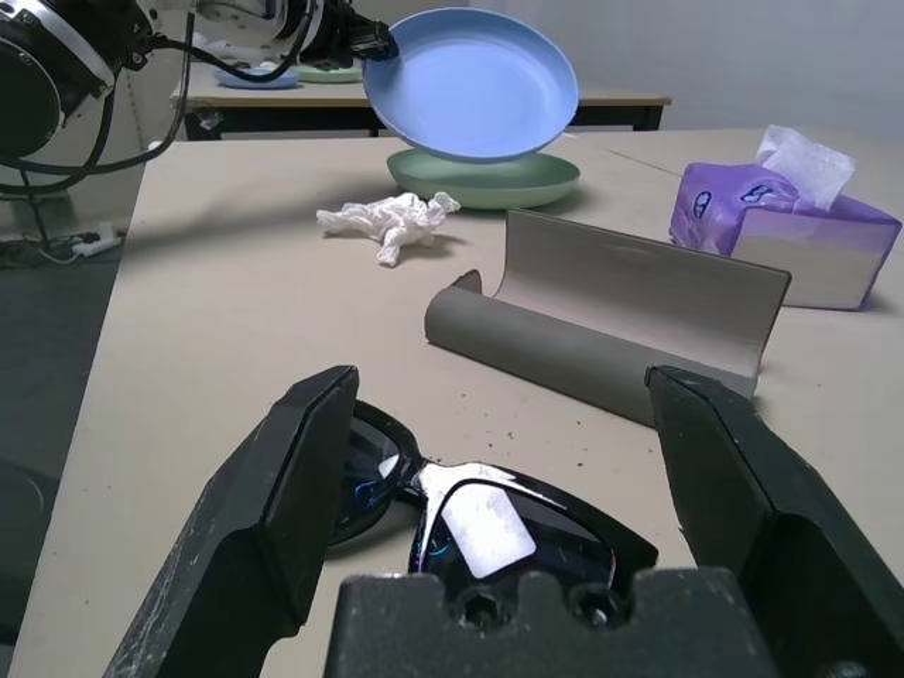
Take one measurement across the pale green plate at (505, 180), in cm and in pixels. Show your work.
Physical span ≈ 16.7 cm
Endpoints: (392, 176), (577, 184)
Apparent span = sqrt((577 - 392)^2 + (184 - 176)^2) = 185 px
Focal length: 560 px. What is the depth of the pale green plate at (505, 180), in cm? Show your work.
Depth = focal length * physical span / apparent span = 560 * 16.7 / 185 = 50.6 cm
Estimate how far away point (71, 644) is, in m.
0.14
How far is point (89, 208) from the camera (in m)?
2.19
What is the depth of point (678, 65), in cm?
191.5
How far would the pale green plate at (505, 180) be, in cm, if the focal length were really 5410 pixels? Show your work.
Depth = focal length * physical span / apparent span = 5410 * 16.7 / 185 = 488.4 cm
